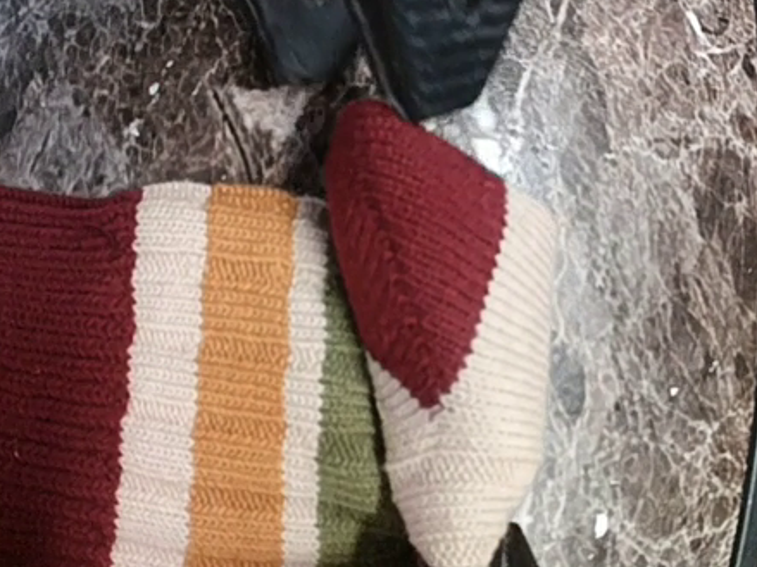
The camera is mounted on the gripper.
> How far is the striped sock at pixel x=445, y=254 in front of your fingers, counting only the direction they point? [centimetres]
Around 1.3 centimetres to go.
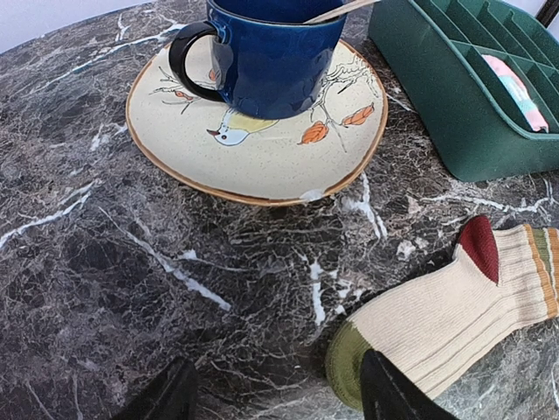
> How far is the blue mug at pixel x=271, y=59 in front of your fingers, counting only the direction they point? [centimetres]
Around 11.8 centimetres to go.
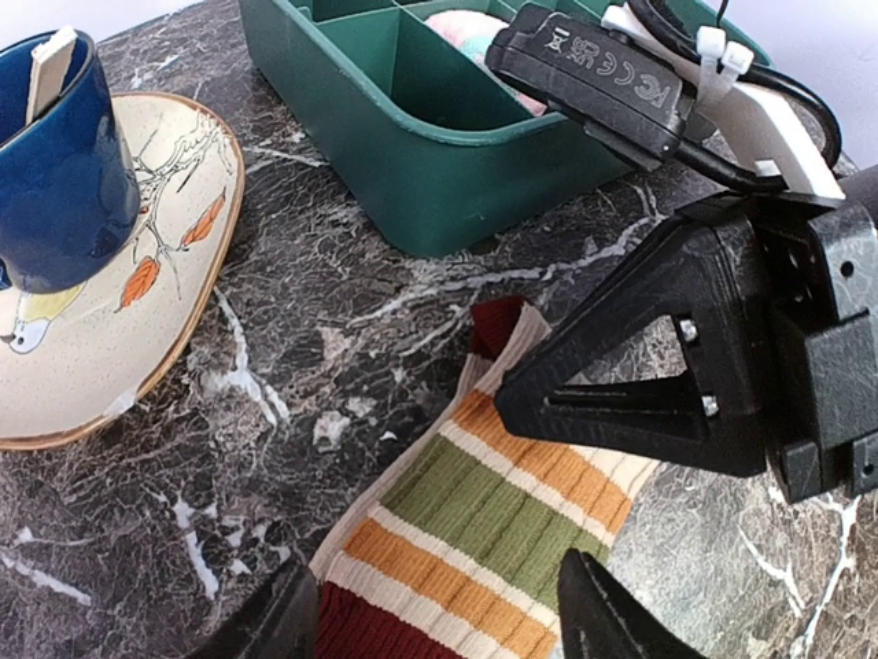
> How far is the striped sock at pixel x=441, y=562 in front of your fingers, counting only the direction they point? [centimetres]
Around 4.1 centimetres to go.
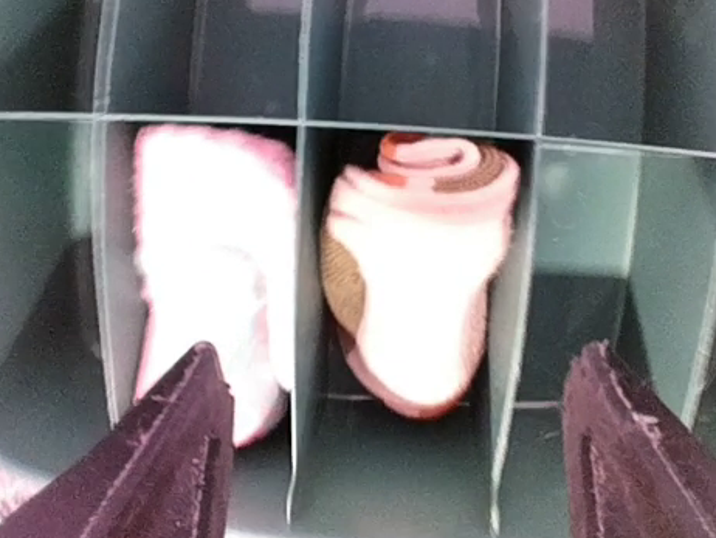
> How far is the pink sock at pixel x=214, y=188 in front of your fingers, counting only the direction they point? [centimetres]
Around 6.5 centimetres to go.
